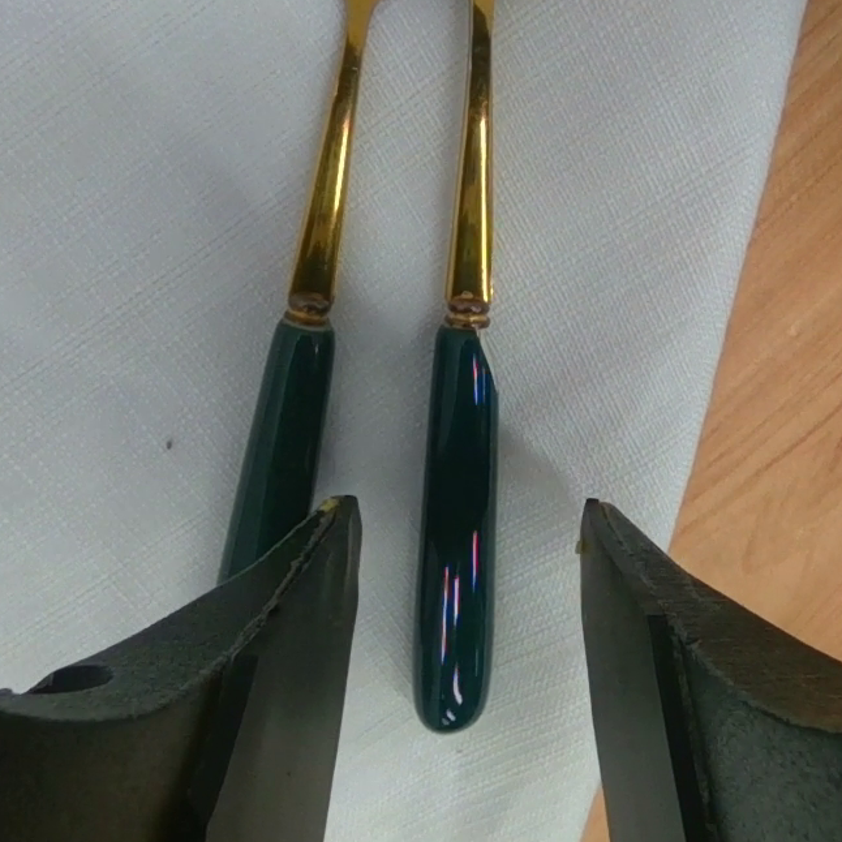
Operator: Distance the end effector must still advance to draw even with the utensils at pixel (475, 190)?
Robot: 39 mm.
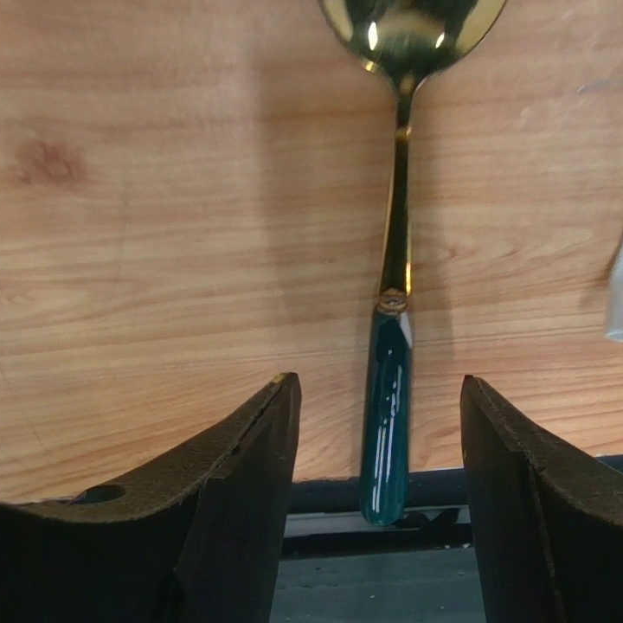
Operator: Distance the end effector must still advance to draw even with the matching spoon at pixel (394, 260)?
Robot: 22 mm.
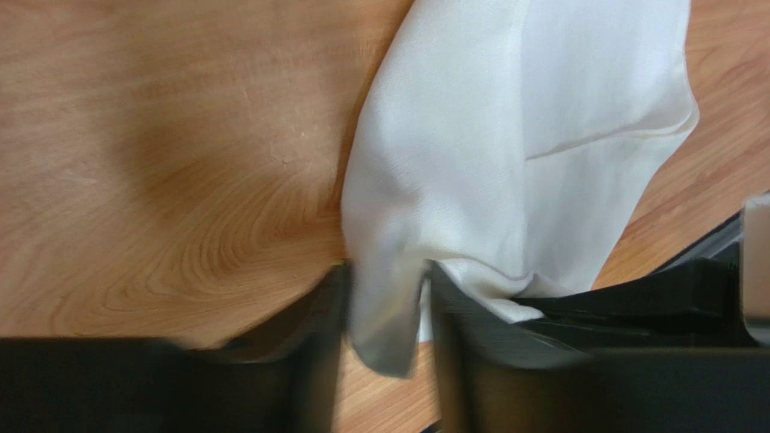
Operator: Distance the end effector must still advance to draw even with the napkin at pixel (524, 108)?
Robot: 98 mm.
